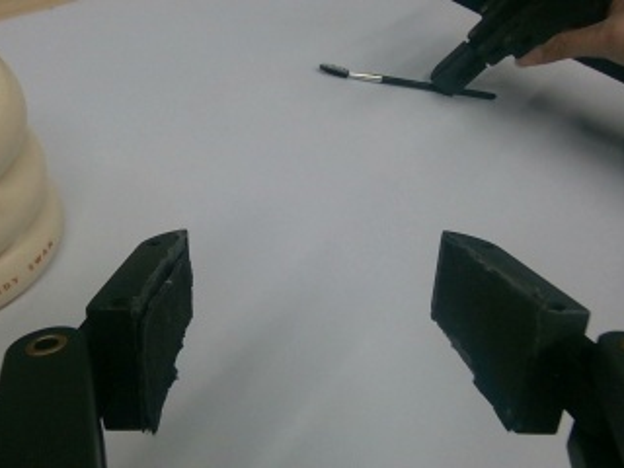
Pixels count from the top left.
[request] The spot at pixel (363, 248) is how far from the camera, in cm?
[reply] 26.7 cm.
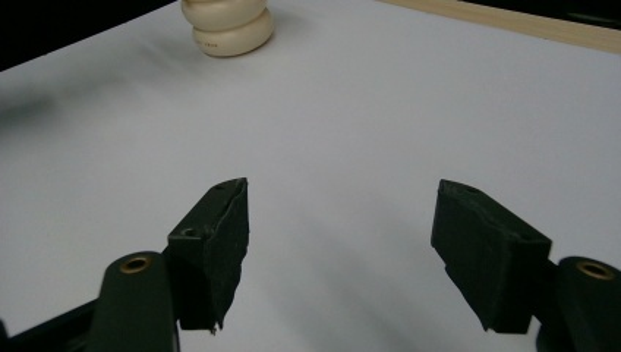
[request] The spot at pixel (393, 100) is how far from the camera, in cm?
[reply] 28.8 cm.
